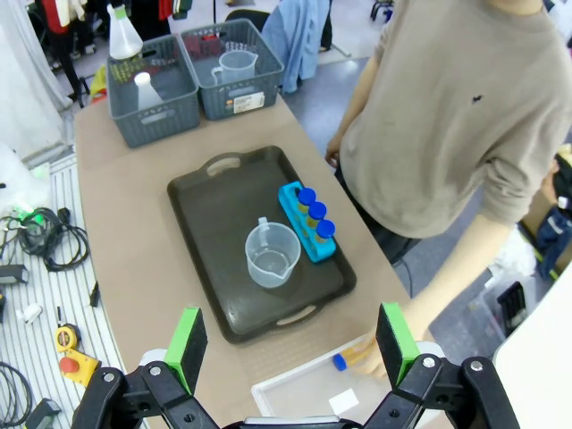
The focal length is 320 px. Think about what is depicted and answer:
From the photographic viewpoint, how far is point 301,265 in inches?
26.18

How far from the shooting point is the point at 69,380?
0.61m

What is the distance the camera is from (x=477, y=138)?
44.1 centimetres

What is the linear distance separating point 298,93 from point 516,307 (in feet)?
6.33

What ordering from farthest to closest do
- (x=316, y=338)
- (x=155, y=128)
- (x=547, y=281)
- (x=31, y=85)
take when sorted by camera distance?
(x=547, y=281) → (x=31, y=85) → (x=155, y=128) → (x=316, y=338)

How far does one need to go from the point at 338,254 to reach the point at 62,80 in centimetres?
274.1

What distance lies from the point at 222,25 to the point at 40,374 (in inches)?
44.21

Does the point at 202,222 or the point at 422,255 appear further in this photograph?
the point at 422,255

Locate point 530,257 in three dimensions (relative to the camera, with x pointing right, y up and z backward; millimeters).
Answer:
(1570, -240, -1667)

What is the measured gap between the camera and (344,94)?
2239 mm

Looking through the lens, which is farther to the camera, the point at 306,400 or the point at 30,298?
the point at 30,298

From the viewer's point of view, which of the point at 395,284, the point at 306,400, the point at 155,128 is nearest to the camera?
the point at 306,400

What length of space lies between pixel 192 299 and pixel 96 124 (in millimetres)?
592

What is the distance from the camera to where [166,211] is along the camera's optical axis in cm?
69.9

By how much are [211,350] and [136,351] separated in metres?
0.15

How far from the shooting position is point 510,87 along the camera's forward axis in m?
0.35

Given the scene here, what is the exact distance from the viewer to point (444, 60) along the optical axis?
0.41 m

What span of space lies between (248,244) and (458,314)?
1.48m

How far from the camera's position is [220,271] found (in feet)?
2.11

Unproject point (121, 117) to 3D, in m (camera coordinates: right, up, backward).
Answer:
(-0.378, 0.237, -0.656)

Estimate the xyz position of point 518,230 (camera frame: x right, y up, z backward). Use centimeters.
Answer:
(155.3, -6.4, -178.5)

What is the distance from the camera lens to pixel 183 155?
30.24 inches

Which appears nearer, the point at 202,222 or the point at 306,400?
the point at 306,400
